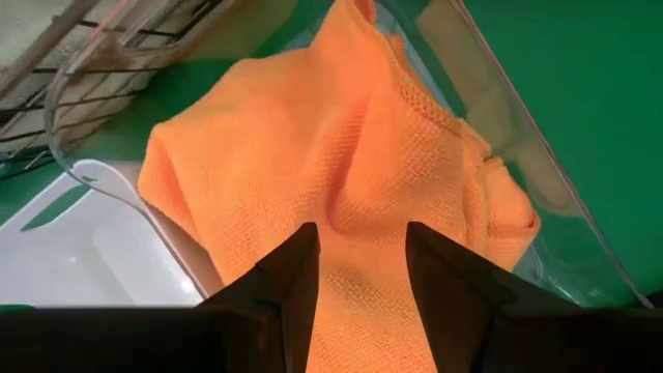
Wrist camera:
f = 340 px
**Question:** how far do I still have to push forward to be even with the orange microfiber towel at (318,141)
(A) 0.223 m
(B) 0.127 m
(C) 0.073 m
(D) 0.042 m
**Answer:** D

**Question:** Tell me which way, left or right, the TCP should go for the orange microfiber towel at (318,141).
(A) right
(B) left
**Answer:** B

**Question:** What up/down adjustment of the end effector, in its own frame, centers it on the orange microfiber towel at (318,141)?
(A) 0.024 m down
(B) 0.024 m up
**Answer:** B

